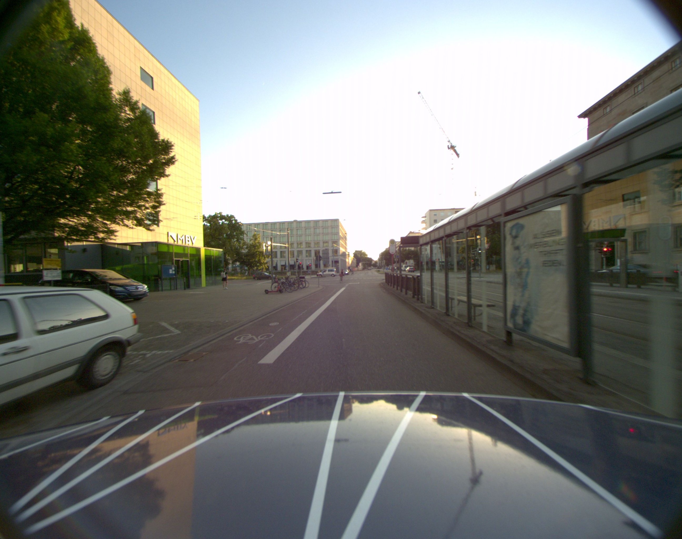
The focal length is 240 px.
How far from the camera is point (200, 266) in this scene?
22.6 m

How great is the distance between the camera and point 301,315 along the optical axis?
881 cm

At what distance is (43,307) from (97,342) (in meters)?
0.73

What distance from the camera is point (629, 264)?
2566cm

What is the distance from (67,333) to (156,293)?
17948 millimetres

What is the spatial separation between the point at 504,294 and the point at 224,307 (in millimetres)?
10438

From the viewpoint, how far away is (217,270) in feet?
84.2

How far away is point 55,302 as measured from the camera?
3082 millimetres

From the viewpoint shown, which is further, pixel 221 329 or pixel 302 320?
pixel 302 320

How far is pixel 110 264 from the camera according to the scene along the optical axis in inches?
760

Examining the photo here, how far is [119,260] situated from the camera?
20024mm

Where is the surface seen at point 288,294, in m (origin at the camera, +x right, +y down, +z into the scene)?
(-3.56, 1.49, 15.92)

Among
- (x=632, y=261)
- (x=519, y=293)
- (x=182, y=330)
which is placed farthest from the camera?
(x=632, y=261)

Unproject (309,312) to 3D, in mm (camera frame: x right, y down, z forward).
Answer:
(-1293, 1584, 9333)

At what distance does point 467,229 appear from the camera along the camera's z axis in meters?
5.26

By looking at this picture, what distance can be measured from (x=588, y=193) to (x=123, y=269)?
25.2 meters

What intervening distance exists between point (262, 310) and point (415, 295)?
21.7ft

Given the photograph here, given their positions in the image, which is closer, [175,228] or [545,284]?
[545,284]

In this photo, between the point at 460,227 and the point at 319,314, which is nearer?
the point at 460,227

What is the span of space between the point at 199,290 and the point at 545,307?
21.5 m

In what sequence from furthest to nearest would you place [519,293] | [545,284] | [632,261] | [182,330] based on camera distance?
1. [632,261]
2. [182,330]
3. [519,293]
4. [545,284]

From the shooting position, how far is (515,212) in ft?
12.1

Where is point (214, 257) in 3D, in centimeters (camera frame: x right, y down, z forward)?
(-1317, -149, 2473)
